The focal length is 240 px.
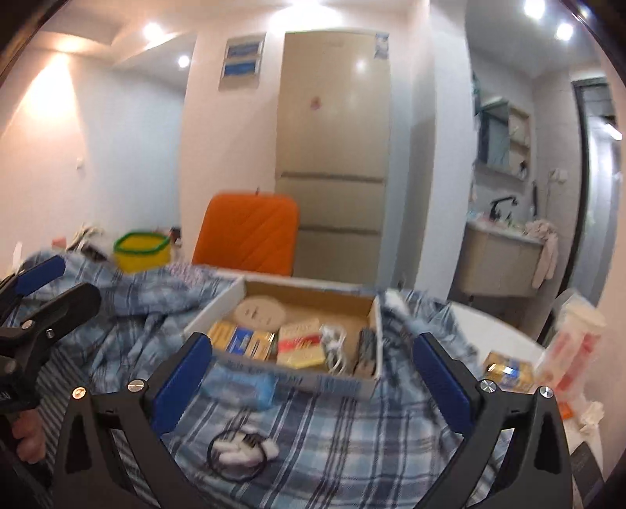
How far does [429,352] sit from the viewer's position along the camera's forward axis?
0.09 metres

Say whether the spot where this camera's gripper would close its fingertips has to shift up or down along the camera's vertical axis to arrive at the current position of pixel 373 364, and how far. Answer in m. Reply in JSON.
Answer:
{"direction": "down", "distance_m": 0.072}

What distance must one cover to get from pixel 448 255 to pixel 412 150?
0.71m

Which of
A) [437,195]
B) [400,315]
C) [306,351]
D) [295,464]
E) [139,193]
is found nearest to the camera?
[295,464]

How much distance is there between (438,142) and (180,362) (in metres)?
1.31

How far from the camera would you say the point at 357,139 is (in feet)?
3.17

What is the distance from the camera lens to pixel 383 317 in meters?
0.39

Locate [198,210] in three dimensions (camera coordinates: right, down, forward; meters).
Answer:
(-0.876, -0.412, 1.677)

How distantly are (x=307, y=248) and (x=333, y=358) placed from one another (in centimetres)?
89.5

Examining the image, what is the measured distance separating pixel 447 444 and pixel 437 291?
123.6 cm

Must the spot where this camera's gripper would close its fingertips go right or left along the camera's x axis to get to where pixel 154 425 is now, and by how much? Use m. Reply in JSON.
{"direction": "left", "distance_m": 0.050}

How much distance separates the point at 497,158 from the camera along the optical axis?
1.27 m

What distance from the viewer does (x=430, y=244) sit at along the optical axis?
116.2 cm

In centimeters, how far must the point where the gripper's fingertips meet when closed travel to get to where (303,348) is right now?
16.3

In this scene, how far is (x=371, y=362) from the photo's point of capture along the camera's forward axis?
0.24 metres

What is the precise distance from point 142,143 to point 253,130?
2.04m

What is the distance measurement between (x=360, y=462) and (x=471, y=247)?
1380 millimetres

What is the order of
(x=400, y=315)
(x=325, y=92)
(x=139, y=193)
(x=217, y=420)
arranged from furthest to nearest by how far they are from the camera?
(x=139, y=193), (x=325, y=92), (x=400, y=315), (x=217, y=420)

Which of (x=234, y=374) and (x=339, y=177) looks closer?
(x=234, y=374)

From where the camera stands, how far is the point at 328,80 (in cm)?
87.1

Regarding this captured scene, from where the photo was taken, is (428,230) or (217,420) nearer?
(217,420)

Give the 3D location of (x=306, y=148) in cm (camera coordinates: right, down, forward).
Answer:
(-2.9, -51.9, 100.1)

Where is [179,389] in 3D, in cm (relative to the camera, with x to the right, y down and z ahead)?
(-4.9, 4.6, 7.0)

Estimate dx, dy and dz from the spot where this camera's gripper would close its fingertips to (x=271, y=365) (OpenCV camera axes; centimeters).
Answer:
(-4.5, 7.2, 11.1)

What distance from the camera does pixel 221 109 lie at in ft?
4.57

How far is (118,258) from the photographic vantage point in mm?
408

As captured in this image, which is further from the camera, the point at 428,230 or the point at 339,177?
the point at 428,230
